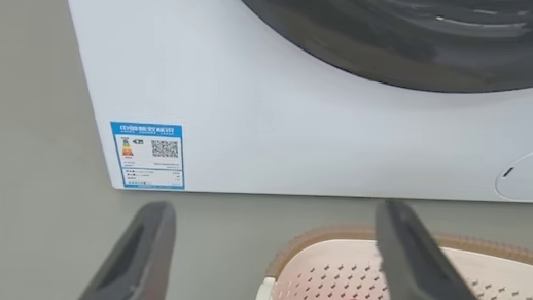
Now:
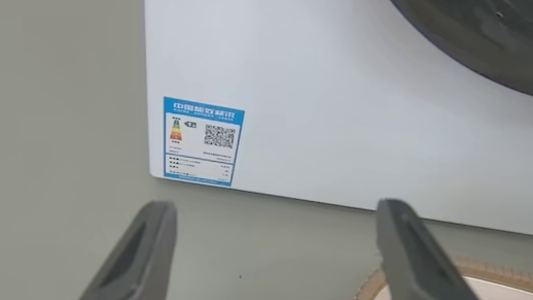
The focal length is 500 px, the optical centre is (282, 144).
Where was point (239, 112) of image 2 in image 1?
[177, 127]
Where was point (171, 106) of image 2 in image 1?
[118, 129]
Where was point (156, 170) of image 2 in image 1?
[117, 182]
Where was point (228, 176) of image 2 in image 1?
[181, 181]
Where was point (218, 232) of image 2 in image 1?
[177, 230]
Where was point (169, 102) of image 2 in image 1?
[115, 125]
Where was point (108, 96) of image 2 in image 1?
[70, 120]
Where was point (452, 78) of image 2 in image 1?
[345, 80]
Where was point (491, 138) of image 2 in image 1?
[393, 124]
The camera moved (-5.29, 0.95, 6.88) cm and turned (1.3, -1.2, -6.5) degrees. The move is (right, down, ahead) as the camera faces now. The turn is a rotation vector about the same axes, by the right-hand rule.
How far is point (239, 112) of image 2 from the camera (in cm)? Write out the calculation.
In image 1: (177, 127)
Lens distortion: small
With the camera's turn undone = (177, 127) rotated by (-1.3, 1.2, 6.5) degrees = (190, 127)
Parallax in x = 190 - 239 = -49 px
Pixels from centre = 190 - 282 = -92 px
Depth = (focal length * move right - pixels from centre * move ahead) / parallax = (500 * (-5.29) - (-92) * 6.88) / (-49) = (-2645 - (-632.96)) / (-49) = -2012.04 / (-49) = 41.1 cm
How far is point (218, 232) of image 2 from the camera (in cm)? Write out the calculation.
In image 1: (177, 230)
Lens distortion: small
With the camera's turn undone = (177, 230) rotated by (-1.3, 1.2, 6.5) degrees = (178, 229)
Parallax in x = 178 - 218 = -40 px
Pixels from centre = 178 - 282 = -104 px
Depth = (focal length * move right - pixels from centre * move ahead) / parallax = (500 * (-5.29) - (-104) * 6.88) / (-40) = (-2645 - (-715.52)) / (-40) = -1929.48 / (-40) = 48.2 cm
